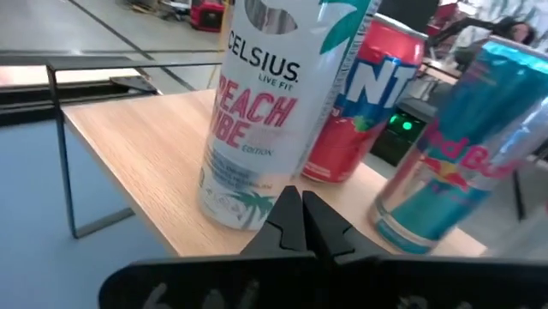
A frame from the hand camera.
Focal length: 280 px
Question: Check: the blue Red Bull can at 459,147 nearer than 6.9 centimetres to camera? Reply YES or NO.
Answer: NO

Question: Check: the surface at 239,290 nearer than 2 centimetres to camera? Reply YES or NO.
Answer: NO

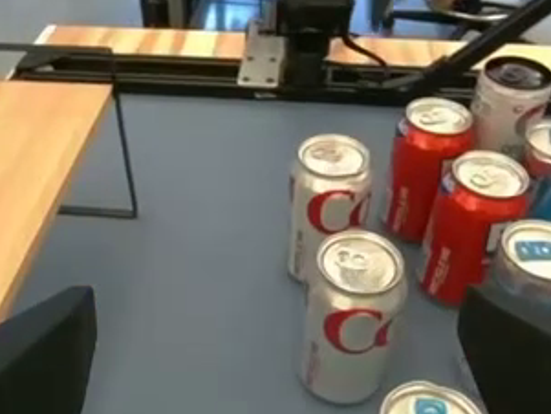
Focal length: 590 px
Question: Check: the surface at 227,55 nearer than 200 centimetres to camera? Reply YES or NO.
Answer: YES

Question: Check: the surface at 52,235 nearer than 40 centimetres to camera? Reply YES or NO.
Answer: NO

